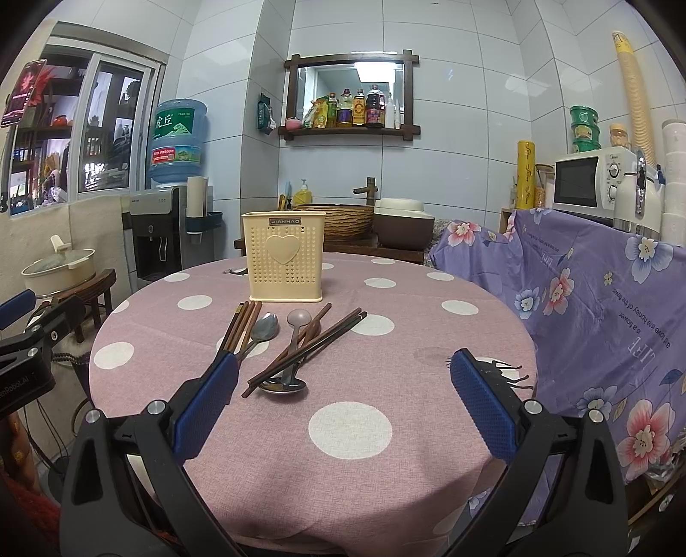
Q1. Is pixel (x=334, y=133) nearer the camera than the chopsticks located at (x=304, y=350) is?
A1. no

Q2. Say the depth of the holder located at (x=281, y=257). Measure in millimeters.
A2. The holder located at (x=281, y=257) sits about 434 millimeters away.

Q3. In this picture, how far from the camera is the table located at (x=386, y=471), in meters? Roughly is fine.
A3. About 0.15 meters from the camera.

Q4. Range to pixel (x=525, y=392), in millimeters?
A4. Roughly 221 millimeters.

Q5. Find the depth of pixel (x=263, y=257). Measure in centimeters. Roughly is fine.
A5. 43 centimeters, roughly.

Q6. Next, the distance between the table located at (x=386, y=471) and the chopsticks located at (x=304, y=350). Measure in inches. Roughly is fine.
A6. They're about 7 inches apart.

